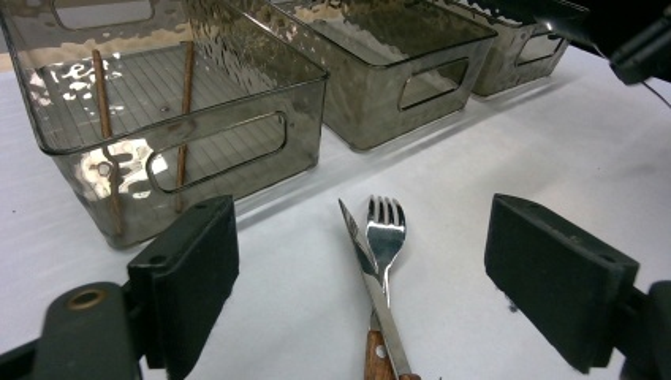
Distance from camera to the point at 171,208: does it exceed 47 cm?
no
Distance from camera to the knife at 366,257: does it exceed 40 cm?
no
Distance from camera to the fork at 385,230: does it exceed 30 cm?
no
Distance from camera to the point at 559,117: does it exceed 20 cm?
yes
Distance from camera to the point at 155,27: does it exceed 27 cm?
yes
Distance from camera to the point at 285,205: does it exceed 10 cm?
yes
